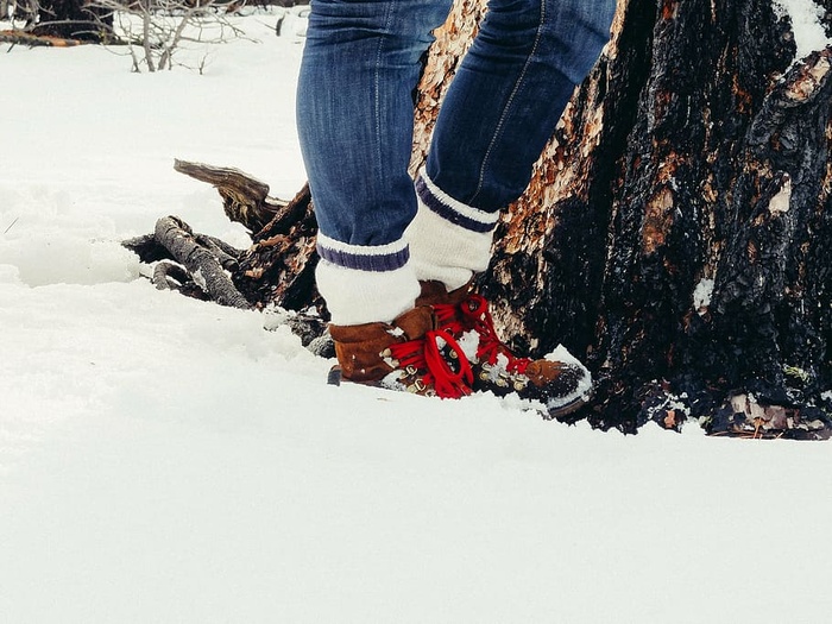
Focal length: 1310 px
To grasp the ribbed sock cuff at pixel 448,237, the gripper must open about 0.1 metres.
From the ribbed sock cuff at pixel 448,237 to the dead branch at pixel 237,193 it is 0.7 metres.
Measured from the camera, the ribbed sock cuff at pixel 448,237 is 1.6 metres away.
Along the camera's viewing axis, the brown leather boot at pixel 500,359 is 1.6 metres out.
